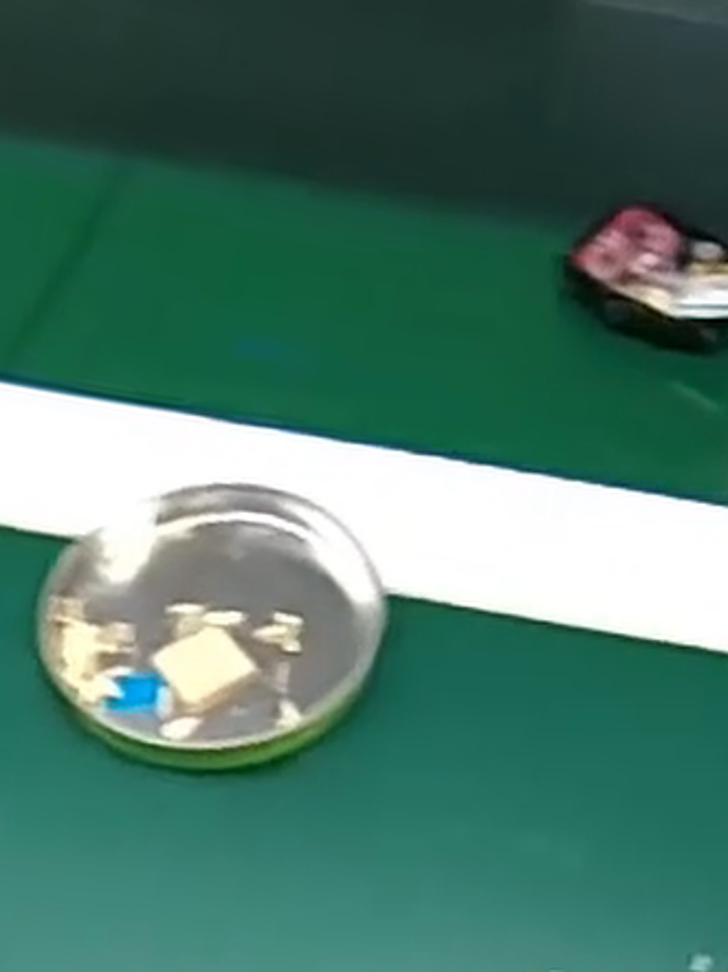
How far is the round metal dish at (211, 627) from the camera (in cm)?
35.3
